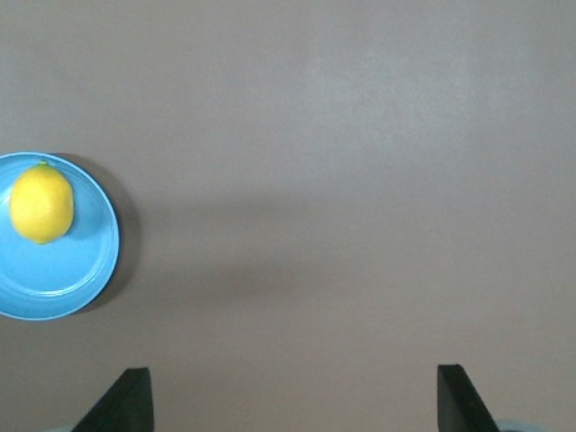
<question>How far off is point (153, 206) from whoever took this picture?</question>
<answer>Approximately 23.6 in.</answer>
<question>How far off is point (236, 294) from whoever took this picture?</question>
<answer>Approximately 24.0 in.</answer>
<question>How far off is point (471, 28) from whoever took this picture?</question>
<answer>Approximately 21.9 in.</answer>
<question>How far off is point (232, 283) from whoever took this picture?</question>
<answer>Approximately 24.0 in.</answer>
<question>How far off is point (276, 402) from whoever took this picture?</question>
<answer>Approximately 24.7 in.</answer>
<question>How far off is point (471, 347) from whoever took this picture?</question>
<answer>Approximately 23.9 in.</answer>
